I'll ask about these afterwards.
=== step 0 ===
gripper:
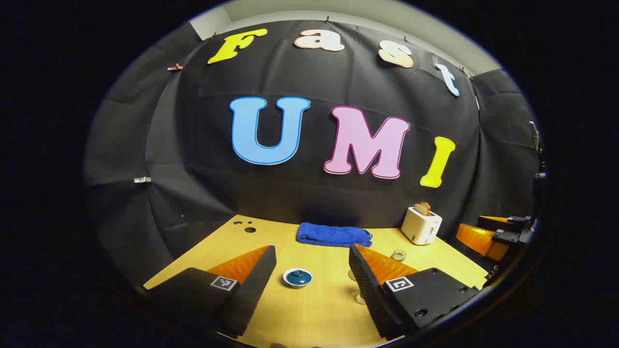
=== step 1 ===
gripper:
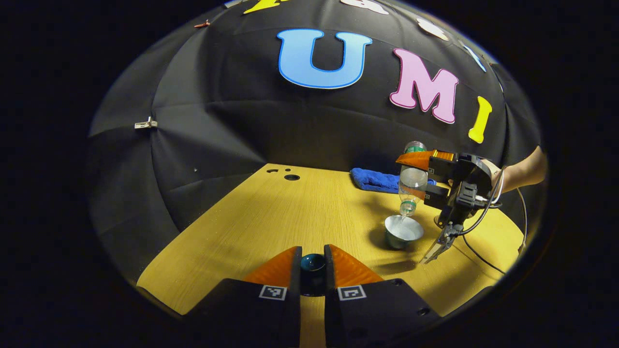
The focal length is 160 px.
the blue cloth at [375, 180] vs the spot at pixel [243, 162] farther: the spot at pixel [243, 162]
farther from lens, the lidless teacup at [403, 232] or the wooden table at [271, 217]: the wooden table
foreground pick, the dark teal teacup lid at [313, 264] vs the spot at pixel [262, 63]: the dark teal teacup lid at [313, 264]
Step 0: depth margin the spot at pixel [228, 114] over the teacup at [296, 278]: 21 cm
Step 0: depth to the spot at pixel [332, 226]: 77 cm
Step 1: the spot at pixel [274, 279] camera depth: 8 cm
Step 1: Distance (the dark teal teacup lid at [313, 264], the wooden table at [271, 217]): 23 cm
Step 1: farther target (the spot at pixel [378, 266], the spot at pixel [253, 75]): the spot at pixel [253, 75]
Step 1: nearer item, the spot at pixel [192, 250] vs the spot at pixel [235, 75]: the spot at pixel [192, 250]
